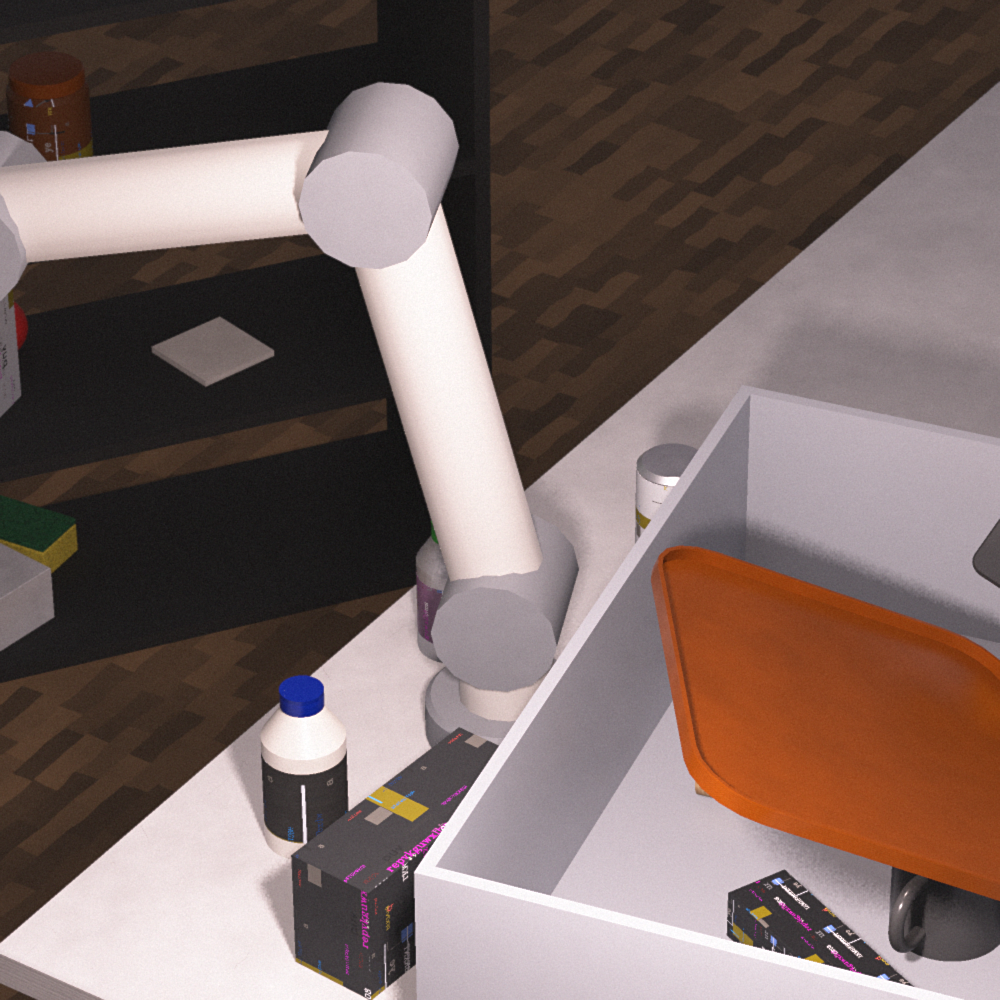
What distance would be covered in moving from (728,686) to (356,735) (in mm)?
384

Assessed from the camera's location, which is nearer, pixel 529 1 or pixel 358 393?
pixel 358 393

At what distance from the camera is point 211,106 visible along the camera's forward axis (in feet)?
13.47

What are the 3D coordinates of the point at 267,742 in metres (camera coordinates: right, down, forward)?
(-0.155, 0.162, 2.864)

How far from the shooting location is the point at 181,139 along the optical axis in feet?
13.29

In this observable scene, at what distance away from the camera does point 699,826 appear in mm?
2924

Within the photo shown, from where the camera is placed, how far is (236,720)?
4069mm

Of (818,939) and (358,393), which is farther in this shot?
(358,393)

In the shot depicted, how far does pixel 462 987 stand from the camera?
2.65m

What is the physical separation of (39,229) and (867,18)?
2558 millimetres

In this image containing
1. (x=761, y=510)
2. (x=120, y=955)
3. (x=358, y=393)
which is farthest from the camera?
(x=358, y=393)

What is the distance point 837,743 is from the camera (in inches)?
107.01

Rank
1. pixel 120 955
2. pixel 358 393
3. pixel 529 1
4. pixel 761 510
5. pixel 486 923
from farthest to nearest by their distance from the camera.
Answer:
pixel 529 1 → pixel 358 393 → pixel 761 510 → pixel 120 955 → pixel 486 923

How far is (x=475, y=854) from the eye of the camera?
269.2cm

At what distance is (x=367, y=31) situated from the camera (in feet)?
17.19

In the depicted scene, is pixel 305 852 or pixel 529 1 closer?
pixel 305 852

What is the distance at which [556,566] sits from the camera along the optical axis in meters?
2.94

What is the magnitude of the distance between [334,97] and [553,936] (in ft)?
5.45

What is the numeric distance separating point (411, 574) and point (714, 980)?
170.2 centimetres

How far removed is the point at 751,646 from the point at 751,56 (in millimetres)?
2477

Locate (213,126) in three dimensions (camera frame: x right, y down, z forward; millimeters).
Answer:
(-271, -354, 4071)

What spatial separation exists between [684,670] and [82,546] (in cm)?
165.5

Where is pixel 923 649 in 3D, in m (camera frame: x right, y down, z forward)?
(0.284, 0.100, 2.887)
